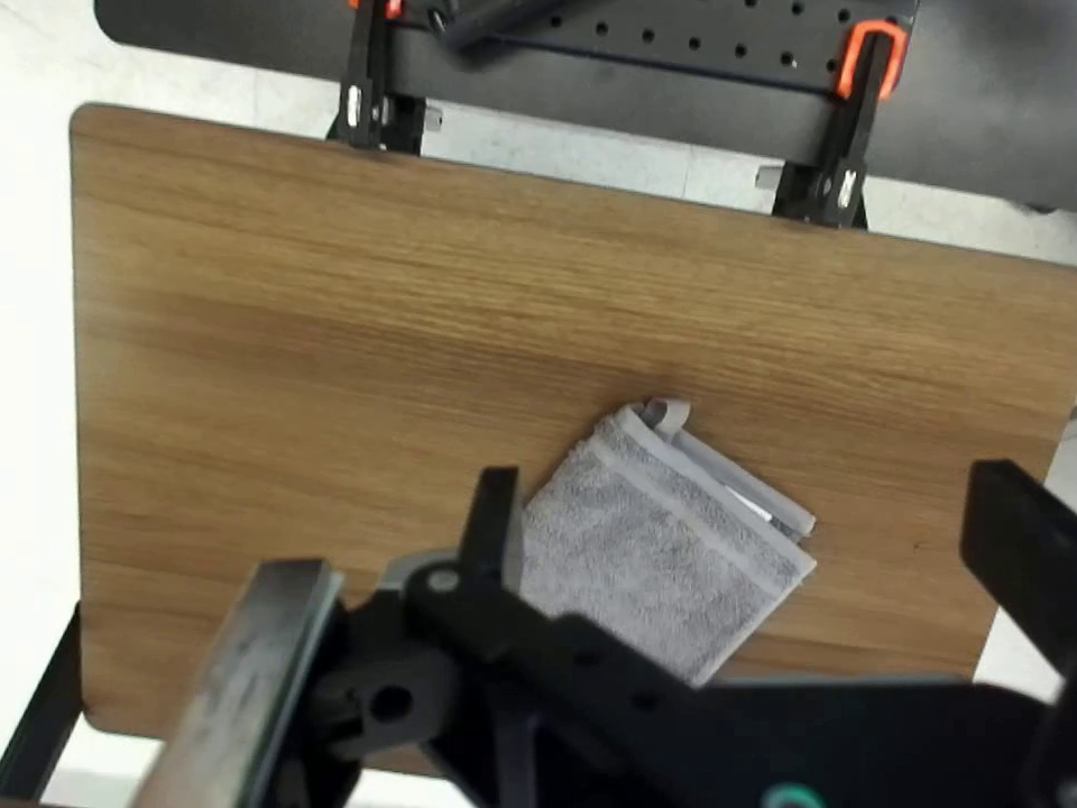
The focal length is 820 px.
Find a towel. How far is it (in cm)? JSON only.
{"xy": [653, 550], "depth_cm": 54.9}
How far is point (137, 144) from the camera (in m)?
0.483
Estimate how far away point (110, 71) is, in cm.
113.6
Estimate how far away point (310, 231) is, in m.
0.497
